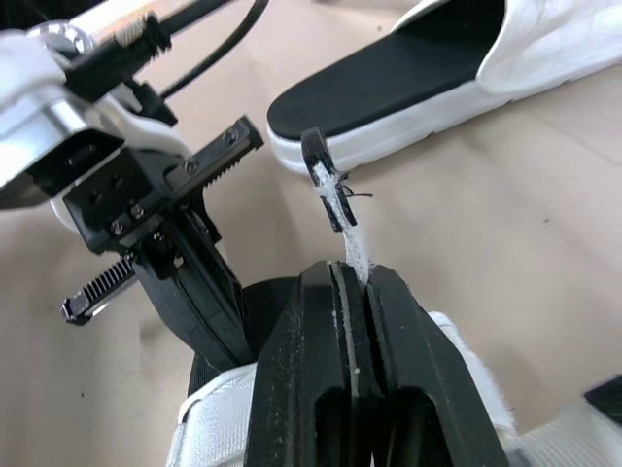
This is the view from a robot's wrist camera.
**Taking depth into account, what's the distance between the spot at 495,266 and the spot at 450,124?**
around 8.9 cm

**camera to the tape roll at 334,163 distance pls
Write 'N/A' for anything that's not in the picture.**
N/A

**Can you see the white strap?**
yes

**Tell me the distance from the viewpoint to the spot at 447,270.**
around 17.4 cm

